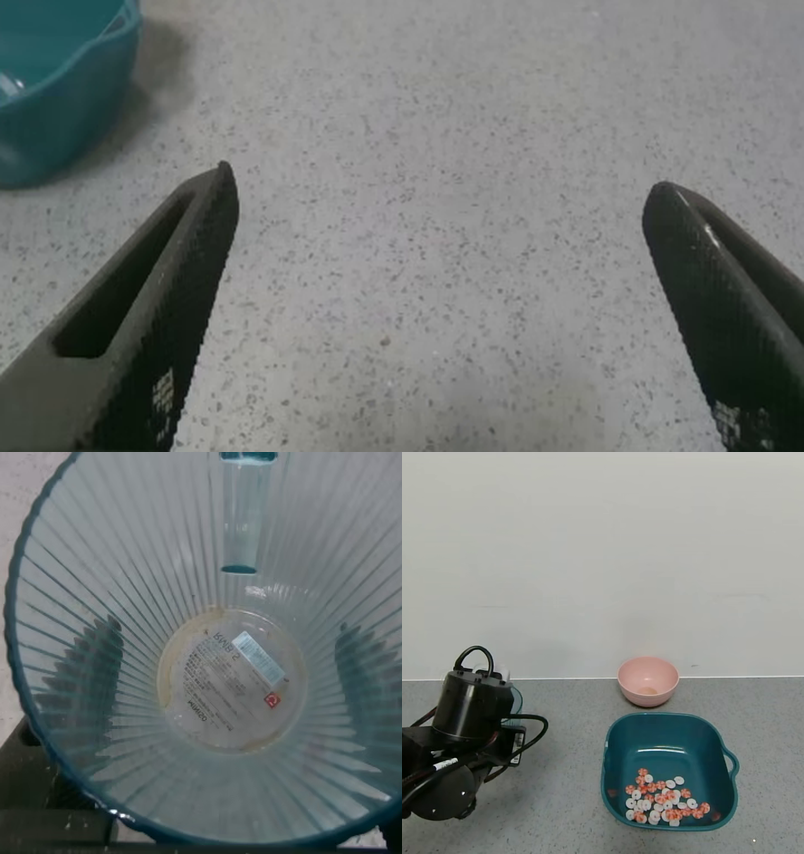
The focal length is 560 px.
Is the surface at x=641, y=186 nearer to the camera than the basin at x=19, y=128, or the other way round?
basin at x=19, y=128
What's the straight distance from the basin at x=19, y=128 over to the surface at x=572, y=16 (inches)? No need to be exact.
19
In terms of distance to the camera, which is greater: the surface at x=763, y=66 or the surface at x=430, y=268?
surface at x=763, y=66
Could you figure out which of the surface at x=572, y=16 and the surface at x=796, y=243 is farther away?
surface at x=572, y=16
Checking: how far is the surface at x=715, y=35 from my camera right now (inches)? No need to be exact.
21
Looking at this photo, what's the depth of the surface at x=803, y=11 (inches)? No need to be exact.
23
